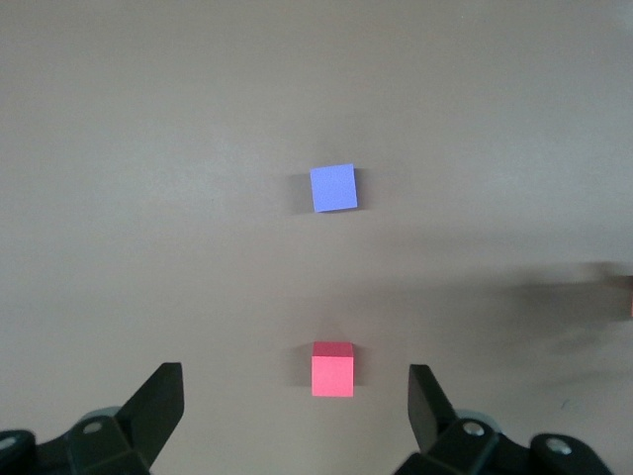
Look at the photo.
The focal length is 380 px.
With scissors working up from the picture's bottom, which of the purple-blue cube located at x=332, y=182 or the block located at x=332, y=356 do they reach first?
The block
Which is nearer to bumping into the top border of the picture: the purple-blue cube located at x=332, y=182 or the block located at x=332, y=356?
The purple-blue cube
